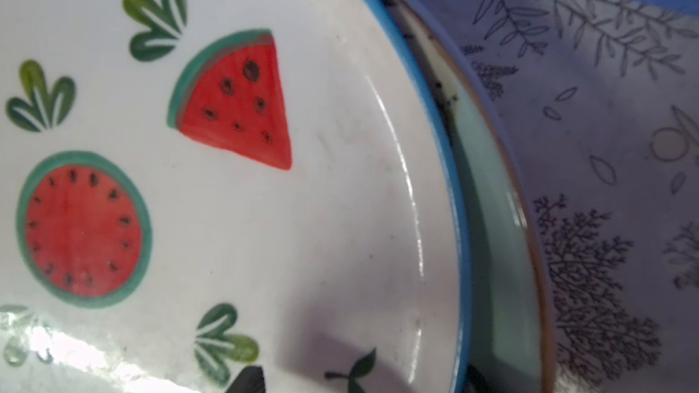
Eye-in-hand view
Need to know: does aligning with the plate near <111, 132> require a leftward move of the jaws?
Yes.
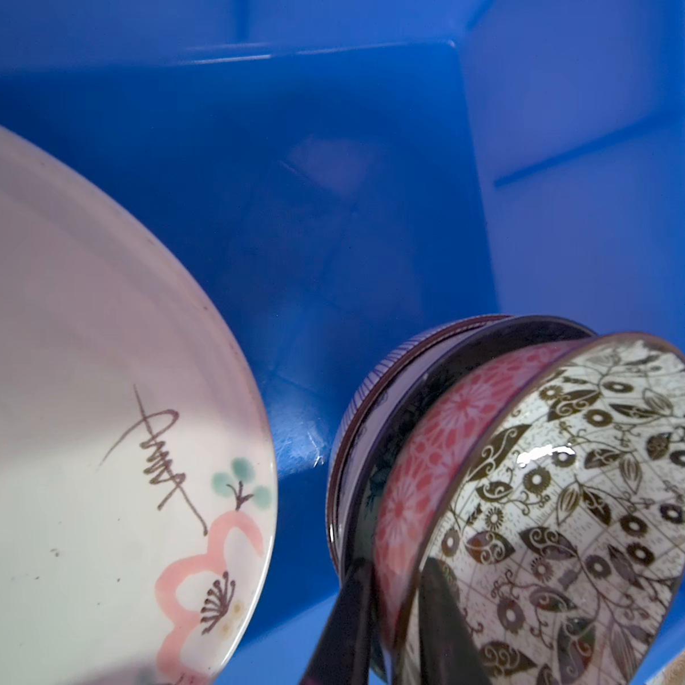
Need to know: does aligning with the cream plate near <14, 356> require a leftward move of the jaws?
Yes.
